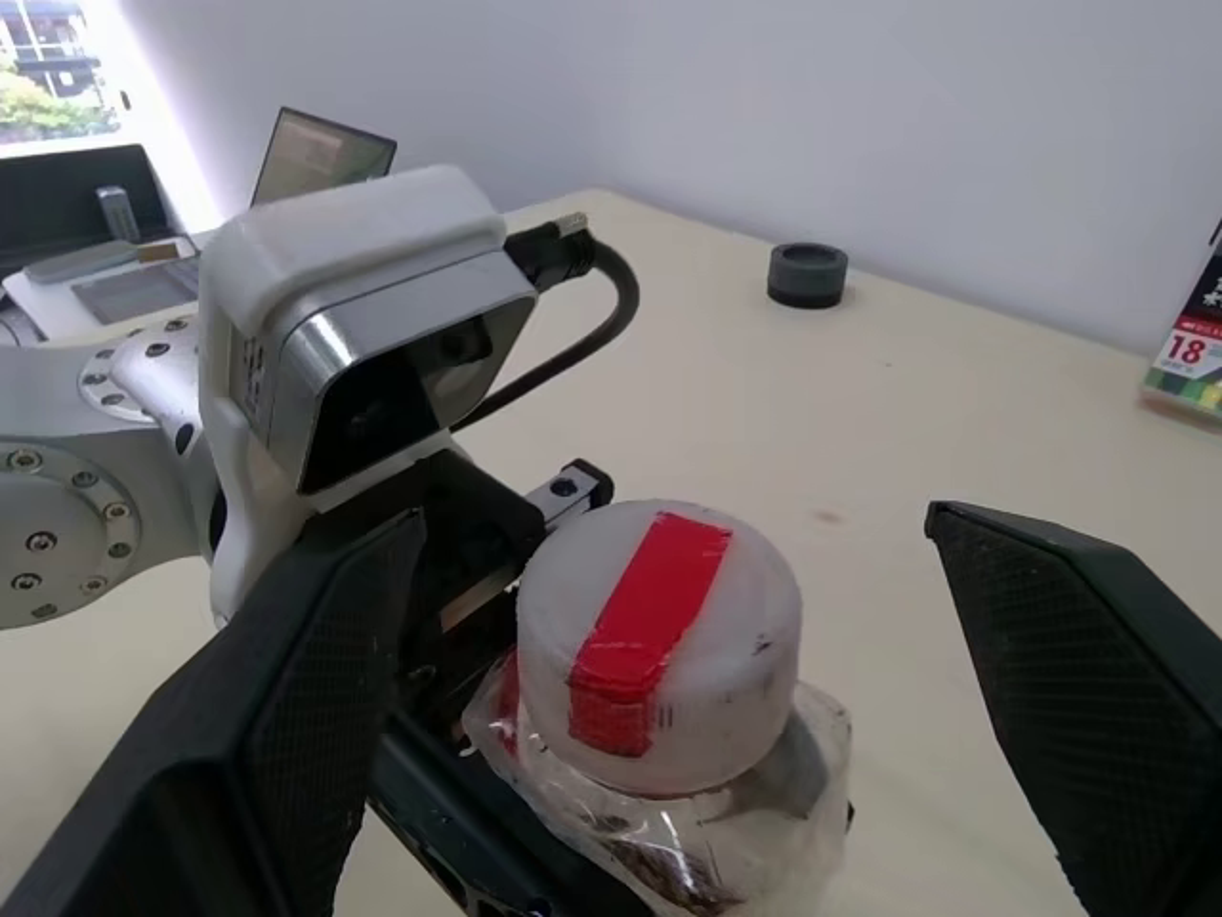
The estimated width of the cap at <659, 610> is 4 cm.
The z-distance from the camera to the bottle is 9 cm.
